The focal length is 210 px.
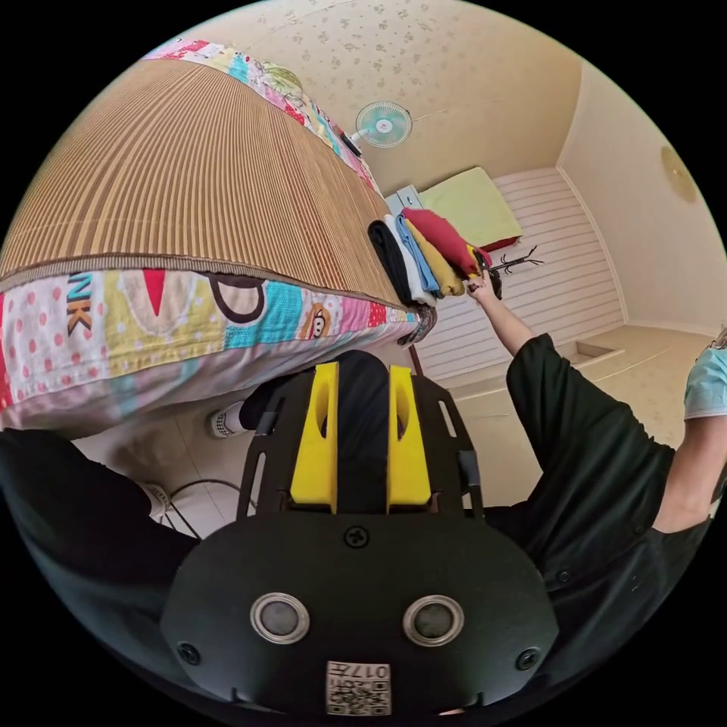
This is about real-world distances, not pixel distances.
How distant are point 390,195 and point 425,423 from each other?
238.3 cm

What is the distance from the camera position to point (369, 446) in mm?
336

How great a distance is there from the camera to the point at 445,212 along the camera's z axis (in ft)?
5.264

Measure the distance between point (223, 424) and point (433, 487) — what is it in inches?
25.82

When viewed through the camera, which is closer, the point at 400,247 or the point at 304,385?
the point at 304,385

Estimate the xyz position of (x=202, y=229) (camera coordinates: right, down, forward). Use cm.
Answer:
(-15.6, -13.5, 13.8)

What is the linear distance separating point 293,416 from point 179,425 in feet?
2.173

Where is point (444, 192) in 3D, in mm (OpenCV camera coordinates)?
(751, -1718, 1540)

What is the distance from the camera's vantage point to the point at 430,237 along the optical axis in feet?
2.042

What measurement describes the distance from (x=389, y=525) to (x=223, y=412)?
0.672m

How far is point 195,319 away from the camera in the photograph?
5.50 inches

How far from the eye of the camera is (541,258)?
1479 mm

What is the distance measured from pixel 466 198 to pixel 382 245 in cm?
171.3

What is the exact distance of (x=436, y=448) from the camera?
7.5cm

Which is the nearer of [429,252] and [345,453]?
[345,453]

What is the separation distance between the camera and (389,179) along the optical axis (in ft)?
4.856

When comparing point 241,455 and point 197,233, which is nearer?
point 197,233

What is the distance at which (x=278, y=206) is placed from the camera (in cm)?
24.7

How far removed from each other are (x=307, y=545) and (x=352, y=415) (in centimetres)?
31.4

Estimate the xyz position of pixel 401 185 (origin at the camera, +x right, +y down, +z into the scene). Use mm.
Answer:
(342, -1792, 1571)

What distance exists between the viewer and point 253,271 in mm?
194

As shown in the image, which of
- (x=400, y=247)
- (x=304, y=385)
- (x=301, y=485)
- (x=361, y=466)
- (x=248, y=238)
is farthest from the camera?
(x=400, y=247)

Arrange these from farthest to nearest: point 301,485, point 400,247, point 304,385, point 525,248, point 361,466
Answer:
1. point 525,248
2. point 400,247
3. point 361,466
4. point 304,385
5. point 301,485
